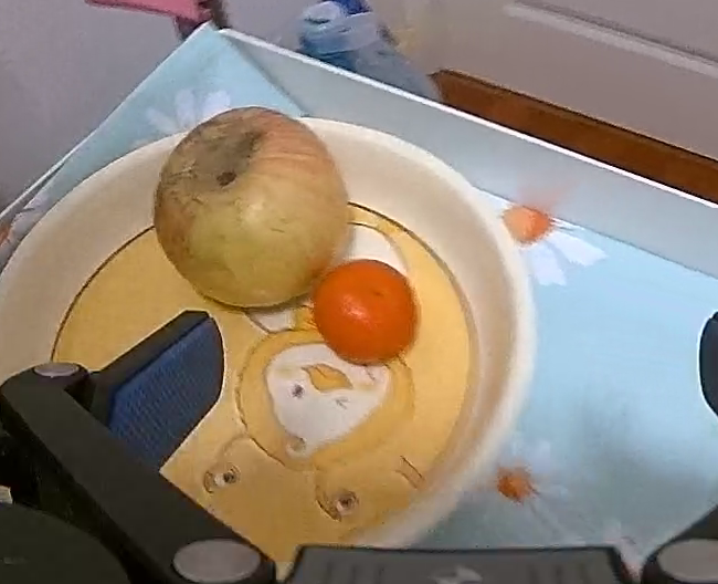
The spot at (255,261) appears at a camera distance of 27.6 cm.
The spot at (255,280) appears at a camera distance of 28.0 cm.
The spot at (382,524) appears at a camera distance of 24.0 cm.
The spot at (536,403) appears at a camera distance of 28.9 cm.
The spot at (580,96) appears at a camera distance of 139.5 cm.
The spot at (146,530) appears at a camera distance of 6.8 cm.
